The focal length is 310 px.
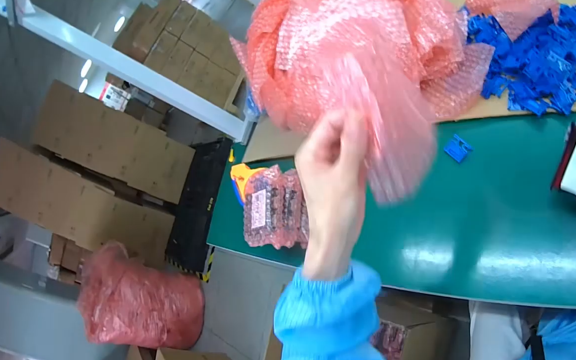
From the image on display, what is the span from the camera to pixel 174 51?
234.3 centimetres

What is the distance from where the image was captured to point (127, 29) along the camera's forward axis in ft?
7.36

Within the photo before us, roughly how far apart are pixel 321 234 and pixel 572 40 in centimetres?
45.4

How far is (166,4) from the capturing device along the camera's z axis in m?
2.08

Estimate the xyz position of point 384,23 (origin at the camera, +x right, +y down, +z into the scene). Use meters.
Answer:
(0.127, -0.227, 0.383)

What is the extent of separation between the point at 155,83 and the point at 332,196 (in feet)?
2.04

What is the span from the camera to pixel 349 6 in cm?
41.1

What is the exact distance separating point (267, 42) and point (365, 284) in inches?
17.57

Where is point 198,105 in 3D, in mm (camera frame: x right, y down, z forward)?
(-233, -186, 742)

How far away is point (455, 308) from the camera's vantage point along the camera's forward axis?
0.89 meters

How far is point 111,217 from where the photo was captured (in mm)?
2382

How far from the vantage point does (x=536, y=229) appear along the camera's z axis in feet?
0.92

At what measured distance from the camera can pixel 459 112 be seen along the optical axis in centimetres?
38.7

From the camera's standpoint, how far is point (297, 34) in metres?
0.46

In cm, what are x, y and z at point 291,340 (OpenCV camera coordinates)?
(-0.3, 16.7, 29.2)
